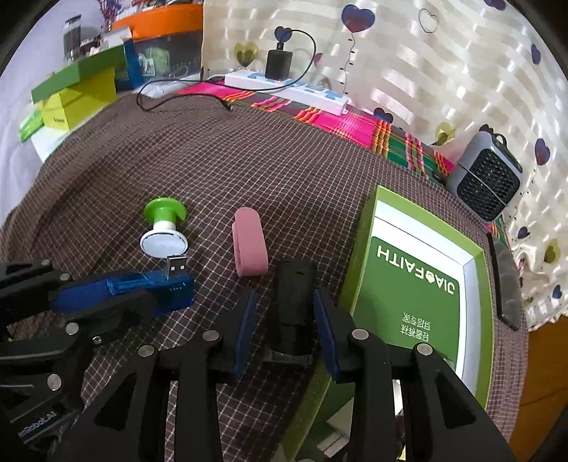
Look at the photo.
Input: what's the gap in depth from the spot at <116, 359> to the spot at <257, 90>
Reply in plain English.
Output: From the camera, the spot at <257, 90> is more distant than the spot at <116, 359> by 259 mm.
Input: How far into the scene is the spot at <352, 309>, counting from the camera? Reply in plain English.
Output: The camera sees the spot at <352, 309> at a depth of 108 mm.
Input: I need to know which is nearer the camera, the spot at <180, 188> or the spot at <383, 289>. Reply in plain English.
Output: Of the two, the spot at <180, 188> and the spot at <383, 289>, the one nearest the camera is the spot at <383, 289>.
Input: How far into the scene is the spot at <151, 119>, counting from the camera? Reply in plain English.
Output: From the look of it, the spot at <151, 119> is 252 mm from the camera.
